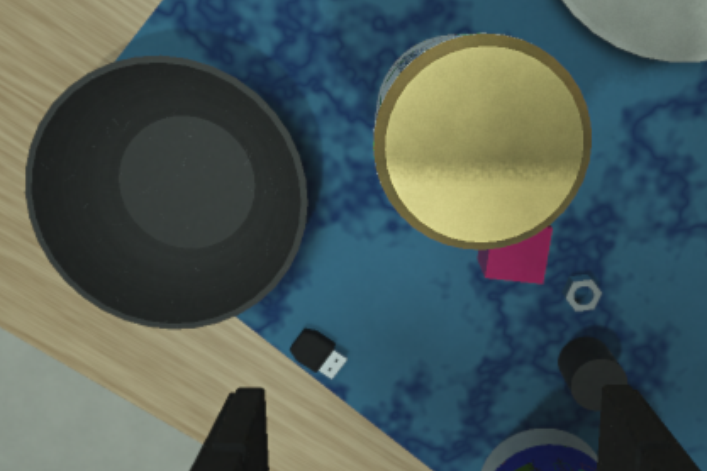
Along the gripper frame's vertical axis, how far is the bowl near (165, 192) from where the gripper points? Use a full sentence.
Answer:
In tool coordinates, the vertical delta from the gripper's pointing axis to the bowl near (165, 192) is 0.5 inches up.
Along the gripper frame's vertical axis, how far is the can from where the gripper points? Use a full sentence.
Answer:
In tool coordinates, the vertical delta from the gripper's pointing axis to the can is 2.2 inches up.
Tell me if the tool tip is pointed at the block near (517, 260) with no more than 1 inch of miss. (yes/no)
Answer:
No
Robot self-check: advance 4 inches in gripper direction; still short of the cap? (yes/no)
Answer:
Yes
